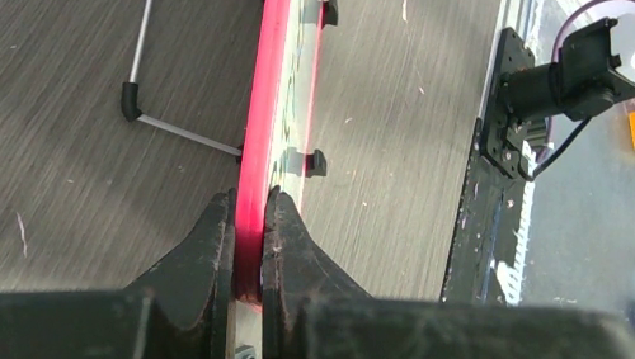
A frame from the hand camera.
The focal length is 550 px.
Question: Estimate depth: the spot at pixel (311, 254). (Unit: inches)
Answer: 3.9 inches from the camera.

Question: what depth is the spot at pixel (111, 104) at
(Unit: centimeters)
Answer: About 34.8 centimeters.

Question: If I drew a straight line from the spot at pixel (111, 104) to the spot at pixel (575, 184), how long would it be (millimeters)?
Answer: Best guess: 680 millimeters.

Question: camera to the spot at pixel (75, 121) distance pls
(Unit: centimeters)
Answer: 33.0 centimeters, roughly.

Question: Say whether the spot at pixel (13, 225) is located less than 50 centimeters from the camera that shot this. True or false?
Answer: true

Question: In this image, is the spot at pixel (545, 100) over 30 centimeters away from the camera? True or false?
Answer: true

